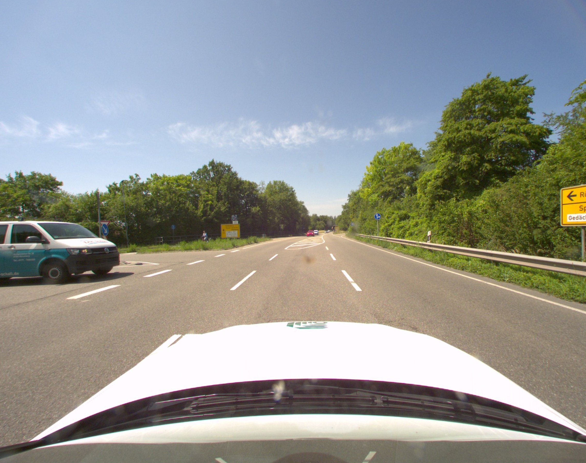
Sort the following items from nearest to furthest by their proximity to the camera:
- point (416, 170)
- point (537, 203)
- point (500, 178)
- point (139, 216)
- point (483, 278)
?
point (483, 278) < point (537, 203) < point (500, 178) < point (416, 170) < point (139, 216)

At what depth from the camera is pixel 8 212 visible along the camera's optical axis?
29.7m

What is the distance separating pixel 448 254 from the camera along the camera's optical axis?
10.2 m

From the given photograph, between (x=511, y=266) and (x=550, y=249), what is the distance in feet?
10.3

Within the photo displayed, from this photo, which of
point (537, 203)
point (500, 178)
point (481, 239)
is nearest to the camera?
point (537, 203)

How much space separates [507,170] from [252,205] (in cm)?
4734

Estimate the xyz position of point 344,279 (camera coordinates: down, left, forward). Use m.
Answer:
(1.34, -1.49, 7.11)

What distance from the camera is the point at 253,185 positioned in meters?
57.8

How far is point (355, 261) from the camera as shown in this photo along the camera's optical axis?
1105cm

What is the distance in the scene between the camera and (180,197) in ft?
147

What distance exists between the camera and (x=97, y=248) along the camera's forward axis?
8.36m

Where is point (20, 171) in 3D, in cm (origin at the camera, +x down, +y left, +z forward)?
(-757, 3447, 3313)

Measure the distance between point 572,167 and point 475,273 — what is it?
5.54 m

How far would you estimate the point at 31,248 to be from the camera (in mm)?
7698

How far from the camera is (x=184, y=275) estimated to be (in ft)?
27.4

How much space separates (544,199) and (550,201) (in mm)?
1191

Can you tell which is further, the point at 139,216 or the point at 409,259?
the point at 139,216

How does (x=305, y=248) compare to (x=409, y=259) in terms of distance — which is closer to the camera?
(x=409, y=259)

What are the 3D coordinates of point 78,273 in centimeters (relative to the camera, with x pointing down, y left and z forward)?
(123, 641, 781)

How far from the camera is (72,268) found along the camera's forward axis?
766 cm

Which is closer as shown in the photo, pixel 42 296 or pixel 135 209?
pixel 42 296

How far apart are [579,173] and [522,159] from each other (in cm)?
736

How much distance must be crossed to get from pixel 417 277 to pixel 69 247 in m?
10.3
